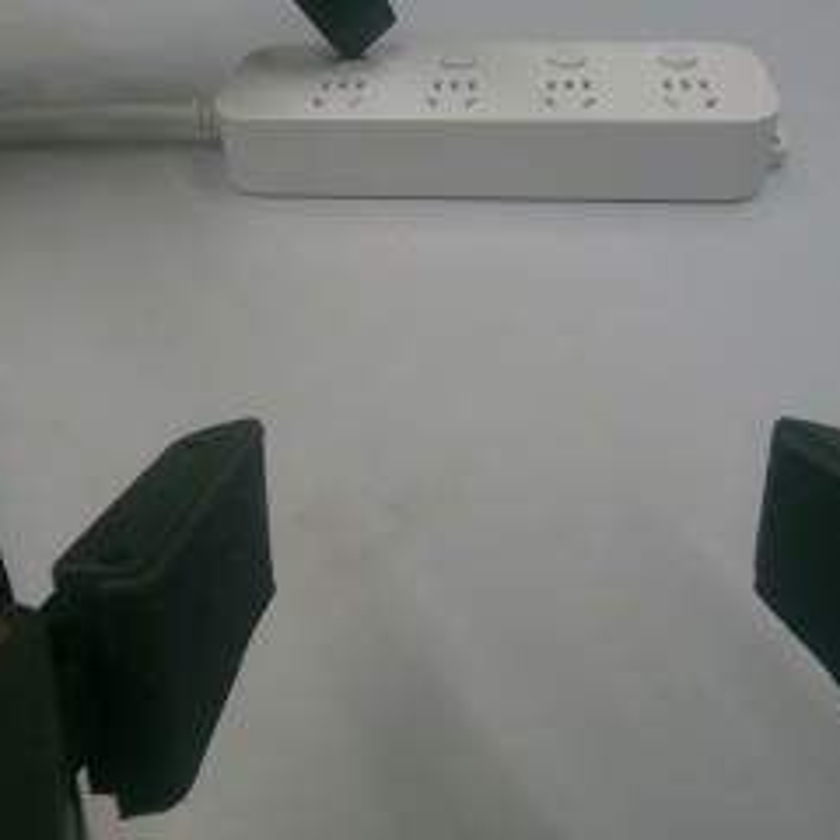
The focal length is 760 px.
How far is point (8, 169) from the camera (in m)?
0.308
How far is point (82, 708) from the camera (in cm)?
6.5
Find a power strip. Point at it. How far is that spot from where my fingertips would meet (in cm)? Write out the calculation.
Where the fingertips would meet: at (489, 463), depth ≈ 11.2 cm
Power strip: at (488, 120), depth ≈ 26.0 cm
Ahead = object depth - fingertip depth = 26.0 - 11.2 = 14.8 cm
Right of the fingertips ≈ 1.1 cm
Down from the fingertips ≈ -10.9 cm
Total distance = √(ahead² + right² + down²) = √(14.8² + 1.1² + (-10.9)²) = 18.4 cm
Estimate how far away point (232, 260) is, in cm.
26.0
